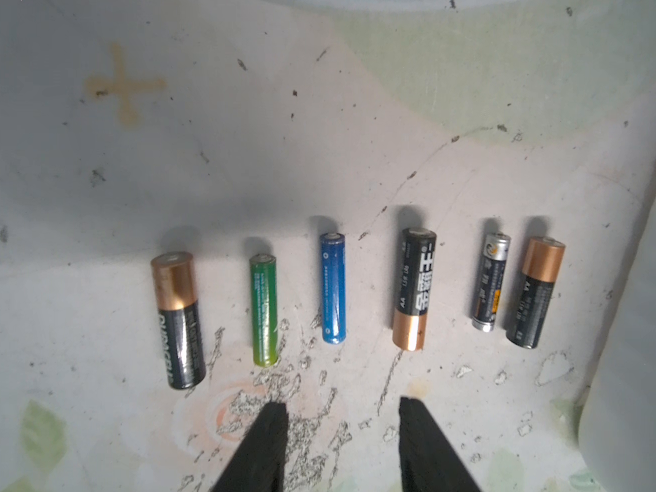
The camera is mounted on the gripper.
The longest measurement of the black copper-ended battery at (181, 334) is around 49 mm.
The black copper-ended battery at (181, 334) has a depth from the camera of 124 mm.
